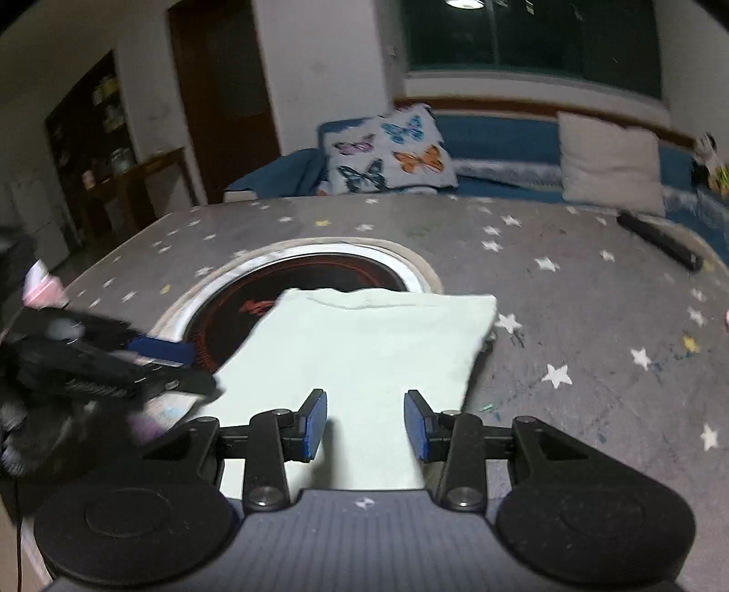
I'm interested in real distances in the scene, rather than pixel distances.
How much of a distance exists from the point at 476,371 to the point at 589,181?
1619 mm

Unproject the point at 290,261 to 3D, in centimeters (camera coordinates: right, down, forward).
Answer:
(-9.4, -6.8, 42.4)

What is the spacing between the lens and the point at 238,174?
249.7 cm

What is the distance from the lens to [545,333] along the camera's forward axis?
0.26 metres

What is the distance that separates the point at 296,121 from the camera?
1.98 m

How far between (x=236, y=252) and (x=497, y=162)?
5.276 ft

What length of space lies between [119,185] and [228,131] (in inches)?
38.71

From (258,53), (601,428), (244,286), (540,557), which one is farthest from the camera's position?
(258,53)

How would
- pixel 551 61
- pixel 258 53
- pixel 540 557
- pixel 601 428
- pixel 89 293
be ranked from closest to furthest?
pixel 540 557 < pixel 601 428 < pixel 89 293 < pixel 551 61 < pixel 258 53

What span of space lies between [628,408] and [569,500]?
0.20 metres

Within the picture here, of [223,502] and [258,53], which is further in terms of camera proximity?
[258,53]

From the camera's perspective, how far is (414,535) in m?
0.05

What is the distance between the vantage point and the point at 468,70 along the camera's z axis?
188.0 cm

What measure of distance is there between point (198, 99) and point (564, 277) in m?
2.98

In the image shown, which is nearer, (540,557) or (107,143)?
(540,557)

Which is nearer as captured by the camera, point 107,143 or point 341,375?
point 341,375

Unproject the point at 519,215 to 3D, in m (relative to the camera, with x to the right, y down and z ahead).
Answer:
(0.229, -0.147, 0.452)

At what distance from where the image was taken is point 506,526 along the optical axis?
4.5 cm

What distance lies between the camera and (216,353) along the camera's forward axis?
29.4cm

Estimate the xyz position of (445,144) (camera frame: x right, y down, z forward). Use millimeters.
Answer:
(440, -922, 1637)

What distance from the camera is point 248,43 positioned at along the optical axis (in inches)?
73.90

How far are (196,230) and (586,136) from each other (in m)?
1.72

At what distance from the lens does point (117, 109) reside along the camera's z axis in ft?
7.80
